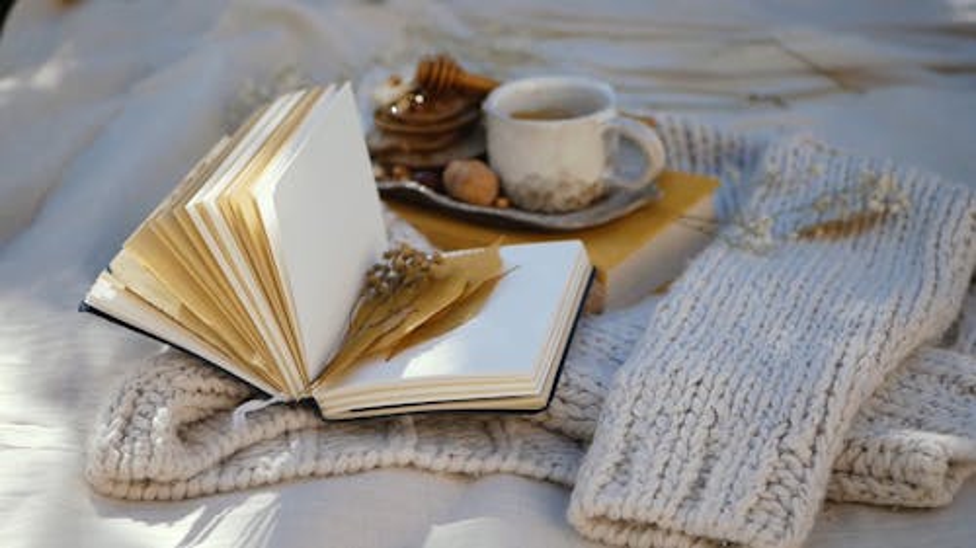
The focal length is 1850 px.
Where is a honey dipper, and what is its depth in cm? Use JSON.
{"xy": [449, 77], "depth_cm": 126.1}
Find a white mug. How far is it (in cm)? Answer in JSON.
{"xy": [561, 141], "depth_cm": 116.7}
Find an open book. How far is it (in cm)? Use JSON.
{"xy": [309, 275], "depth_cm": 99.2}
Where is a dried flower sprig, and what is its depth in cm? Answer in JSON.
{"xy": [830, 213], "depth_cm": 117.4}
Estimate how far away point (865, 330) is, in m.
1.014
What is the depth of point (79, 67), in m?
1.453
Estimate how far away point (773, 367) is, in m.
0.989
